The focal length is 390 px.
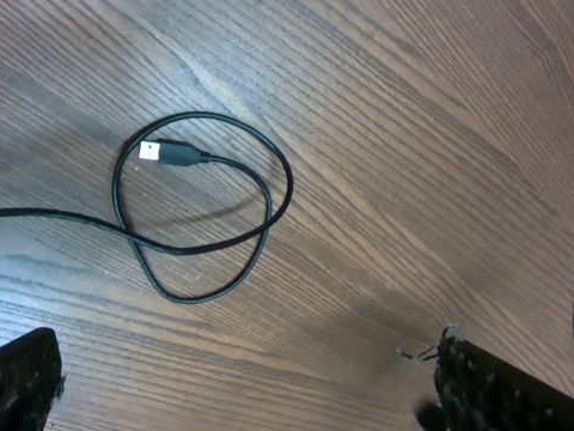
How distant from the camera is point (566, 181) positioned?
447mm

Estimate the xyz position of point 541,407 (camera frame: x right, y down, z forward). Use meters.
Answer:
(0.042, 0.032, 0.068)

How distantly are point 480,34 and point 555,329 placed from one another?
389 millimetres

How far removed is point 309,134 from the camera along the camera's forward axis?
30.9 centimetres

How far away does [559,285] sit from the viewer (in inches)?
19.54

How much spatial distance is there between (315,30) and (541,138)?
0.273 meters

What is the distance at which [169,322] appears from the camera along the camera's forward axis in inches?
12.04

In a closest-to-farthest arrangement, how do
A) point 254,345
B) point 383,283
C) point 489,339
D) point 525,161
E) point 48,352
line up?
point 48,352, point 254,345, point 383,283, point 525,161, point 489,339

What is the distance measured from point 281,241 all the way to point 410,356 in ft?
0.704

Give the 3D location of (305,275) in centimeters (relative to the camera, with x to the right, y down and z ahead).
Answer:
(1.6, 5.3, 34.5)

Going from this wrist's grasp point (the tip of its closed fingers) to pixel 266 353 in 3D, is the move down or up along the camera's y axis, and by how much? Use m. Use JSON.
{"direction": "down", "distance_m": 0.092}

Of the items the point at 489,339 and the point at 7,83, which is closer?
the point at 7,83

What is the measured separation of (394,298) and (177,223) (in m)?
0.230

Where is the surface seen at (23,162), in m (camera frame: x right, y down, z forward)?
(-0.169, -0.034, 0.234)

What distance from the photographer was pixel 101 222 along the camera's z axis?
262 mm

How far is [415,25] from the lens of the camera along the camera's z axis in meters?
0.321

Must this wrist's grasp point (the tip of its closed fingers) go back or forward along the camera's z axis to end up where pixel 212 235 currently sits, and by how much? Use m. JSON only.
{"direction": "forward", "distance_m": 0.205}

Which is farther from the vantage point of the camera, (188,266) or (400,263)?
(400,263)

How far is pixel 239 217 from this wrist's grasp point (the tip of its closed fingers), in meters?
0.215

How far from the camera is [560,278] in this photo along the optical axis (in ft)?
1.619

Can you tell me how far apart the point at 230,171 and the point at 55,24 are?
5.71 inches

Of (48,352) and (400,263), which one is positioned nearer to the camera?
(48,352)

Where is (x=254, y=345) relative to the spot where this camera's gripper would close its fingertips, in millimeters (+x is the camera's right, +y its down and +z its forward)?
(-20, 82, 250)

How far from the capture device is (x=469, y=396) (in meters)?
0.087

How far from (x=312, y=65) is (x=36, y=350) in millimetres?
268

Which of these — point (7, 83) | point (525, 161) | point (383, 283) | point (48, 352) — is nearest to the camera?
point (48, 352)

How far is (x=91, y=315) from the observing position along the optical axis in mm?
279
